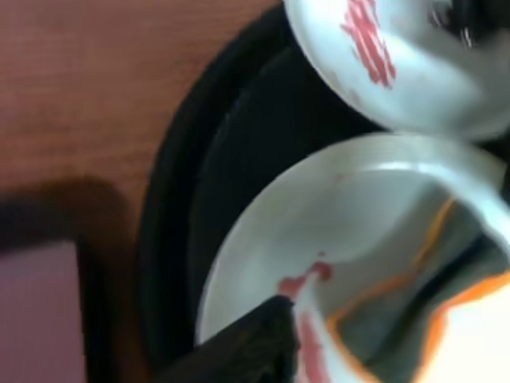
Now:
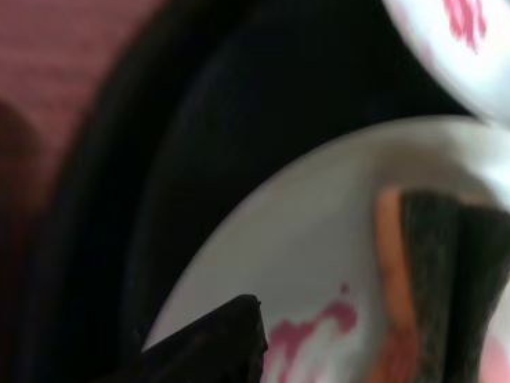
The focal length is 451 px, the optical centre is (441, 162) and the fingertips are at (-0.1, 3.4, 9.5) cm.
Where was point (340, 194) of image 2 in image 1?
[309, 194]
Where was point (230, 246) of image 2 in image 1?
[241, 235]
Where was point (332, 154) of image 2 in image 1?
[297, 169]
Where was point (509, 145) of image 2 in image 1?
[415, 145]
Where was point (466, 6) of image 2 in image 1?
[378, 59]
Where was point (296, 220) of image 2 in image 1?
[282, 215]
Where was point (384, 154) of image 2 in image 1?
[334, 164]
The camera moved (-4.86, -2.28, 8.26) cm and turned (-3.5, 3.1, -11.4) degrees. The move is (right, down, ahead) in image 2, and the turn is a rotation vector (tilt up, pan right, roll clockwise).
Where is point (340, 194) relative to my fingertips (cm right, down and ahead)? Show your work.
Match in image 1: (309, 194)
Lens distortion: small
Corrected for the turn = (309, 194) rotated by (3.5, -3.1, 11.4) degrees = (281, 137)
Disparity in x = 281 - 340 = -59 px
Pixels from centre = 281 - 441 = -160 px
Depth = (focal length × move right - pixels from centre × move ahead) / disparity = (451 × (-4.86) - (-160) × 8.26) / (-59) = (-2191.86 - (-1321.6)) / (-59) = -870.26 / (-59) = 14.8 cm
Right of the camera = (x - centre x) × depth / focal length = (340 - 441) × 14.8 / 451 = -3.3 cm
Down from the camera = (y - centre y) × depth / focal length = (194 - 162) × 14.8 / 451 = 1.1 cm
Offset = (right, down, depth) - fingertips = (-3.3, 1.1, 14.8) - (-0.1, 3.4, 9.5) = (-3.2, -2.3, 5.3) cm
Between the fingers? no
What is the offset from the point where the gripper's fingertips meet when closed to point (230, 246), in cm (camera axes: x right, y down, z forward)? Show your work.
Match in image 1: (241, 235)
Lens distortion: small
Corrected for the turn = (241, 235) rotated by (3.5, -3.1, 11.4) degrees = (204, 165)
Disparity in y = 165 - 246 = -81 px
Pixels from centre = 165 - 162 = 3 px
Depth = (focal length × move down - pixels from centre × move ahead) / disparity = (451 × (-2.28) - 3 × 8.26) / (-81) = (-1028.28 - 24.78) / (-81) = -1053.06 / (-81) = 13.0 cm
Right of the camera = (x - centre x) × depth / focal length = (230 - 441) × 13.0 / 451 = -6.1 cm
Down from the camera = (y - centre y) × depth / focal length = (246 - 162) × 13.0 / 451 = 2.4 cm
Offset = (right, down, depth) - fingertips = (-6.1, 2.4, 13.0) - (-0.1, 3.4, 9.5) = (-6.0, -1.0, 3.5) cm
Between the fingers? no
